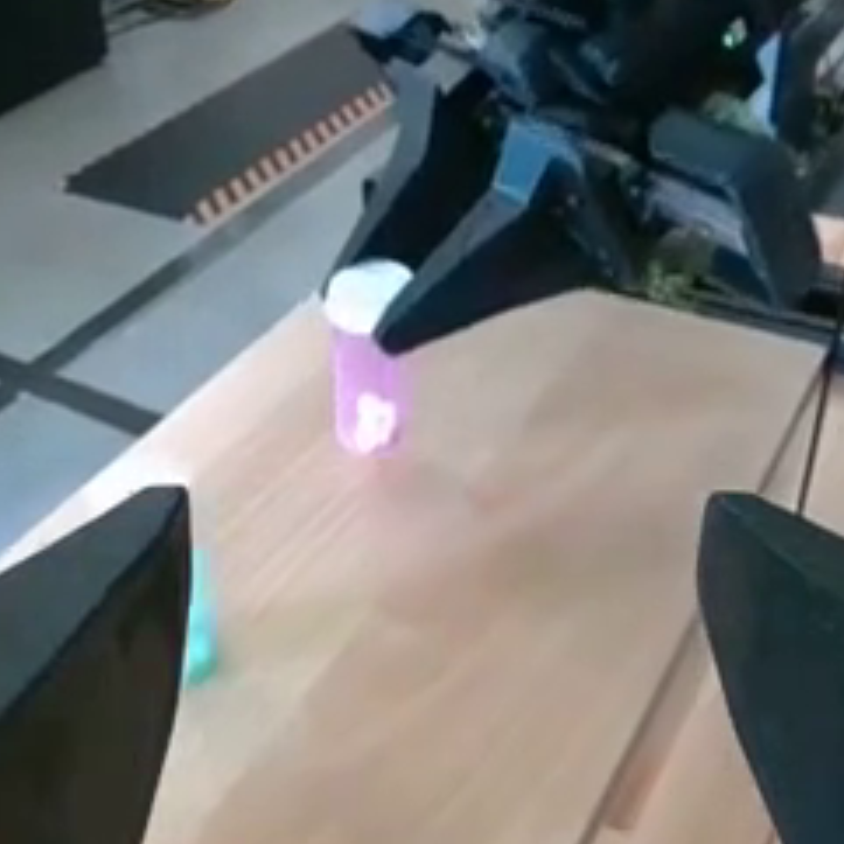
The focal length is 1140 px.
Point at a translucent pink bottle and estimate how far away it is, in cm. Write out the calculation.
Location: (362, 288)
Endpoints: (359, 453), (368, 265)
Span in pixels = √((368 - 359)² + (453 - 265)²) = 188 px
Physical span ≈ 6.5 cm
Depth = focal length × physical span / span in pixels = 1140 × 6.5 / 188 = 39.4 cm
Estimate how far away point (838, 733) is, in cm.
8.2
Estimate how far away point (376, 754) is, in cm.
28.7
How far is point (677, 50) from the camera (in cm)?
33.5
